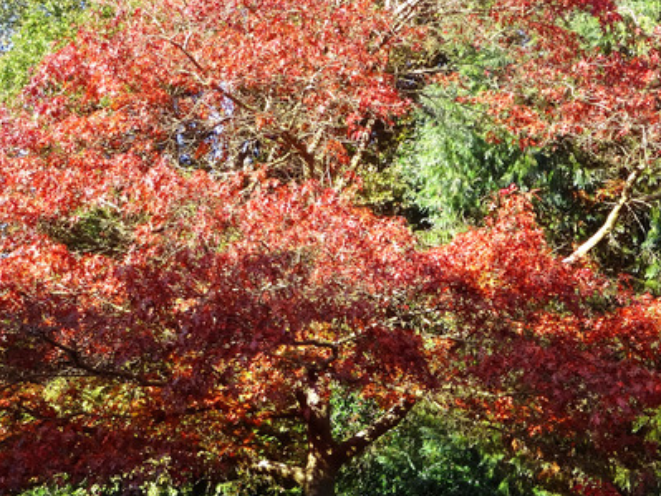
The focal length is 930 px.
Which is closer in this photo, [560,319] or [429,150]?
[560,319]

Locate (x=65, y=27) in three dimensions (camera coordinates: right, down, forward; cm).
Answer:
(-434, -361, 1551)

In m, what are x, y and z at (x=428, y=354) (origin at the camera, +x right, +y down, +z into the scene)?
(0.80, 0.86, 7.53)

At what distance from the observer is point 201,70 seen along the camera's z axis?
9.05m

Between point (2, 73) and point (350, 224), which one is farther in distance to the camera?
point (2, 73)

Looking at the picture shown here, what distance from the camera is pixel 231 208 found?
687cm

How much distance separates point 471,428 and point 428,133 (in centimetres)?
379

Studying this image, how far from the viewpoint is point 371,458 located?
13.0 metres

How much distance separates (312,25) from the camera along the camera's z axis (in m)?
9.46

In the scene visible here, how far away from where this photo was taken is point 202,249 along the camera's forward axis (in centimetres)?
645

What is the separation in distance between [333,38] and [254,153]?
2.78 meters

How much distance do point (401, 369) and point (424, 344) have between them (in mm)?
897

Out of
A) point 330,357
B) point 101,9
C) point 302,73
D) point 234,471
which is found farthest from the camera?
point 101,9

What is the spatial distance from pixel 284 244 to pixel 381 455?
6.86m

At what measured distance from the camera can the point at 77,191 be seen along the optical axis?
24.8 ft

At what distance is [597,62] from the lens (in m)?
10.1

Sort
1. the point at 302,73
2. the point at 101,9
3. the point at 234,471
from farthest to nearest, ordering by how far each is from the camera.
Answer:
the point at 101,9 > the point at 234,471 > the point at 302,73

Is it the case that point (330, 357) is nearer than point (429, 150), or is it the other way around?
point (330, 357)

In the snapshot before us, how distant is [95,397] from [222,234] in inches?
105

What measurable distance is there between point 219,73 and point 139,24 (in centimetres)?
100

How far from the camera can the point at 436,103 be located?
1176cm

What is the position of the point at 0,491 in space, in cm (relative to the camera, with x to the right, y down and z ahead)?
(-297, 220, 841)

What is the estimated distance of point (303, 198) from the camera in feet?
26.4
